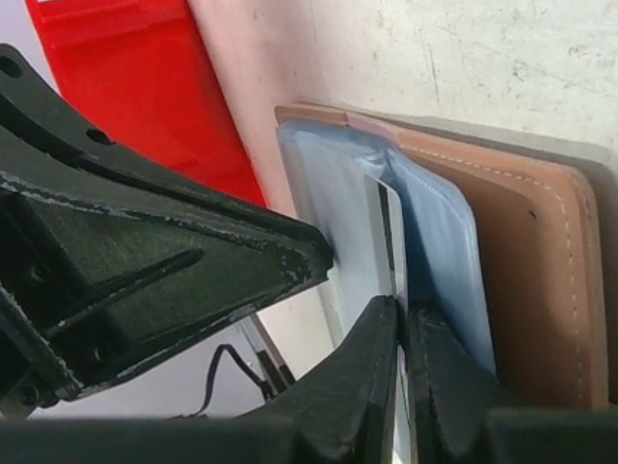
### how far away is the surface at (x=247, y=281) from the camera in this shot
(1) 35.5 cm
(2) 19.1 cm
(2)

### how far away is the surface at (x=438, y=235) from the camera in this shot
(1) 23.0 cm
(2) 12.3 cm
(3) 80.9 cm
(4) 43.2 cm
(2)

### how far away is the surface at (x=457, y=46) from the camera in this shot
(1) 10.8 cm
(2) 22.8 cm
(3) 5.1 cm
(1)

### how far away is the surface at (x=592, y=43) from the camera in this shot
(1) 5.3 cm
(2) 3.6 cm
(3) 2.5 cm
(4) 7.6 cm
(4)

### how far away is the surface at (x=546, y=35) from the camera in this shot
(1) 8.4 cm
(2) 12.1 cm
(1)

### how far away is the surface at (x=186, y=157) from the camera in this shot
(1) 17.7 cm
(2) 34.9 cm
(2)

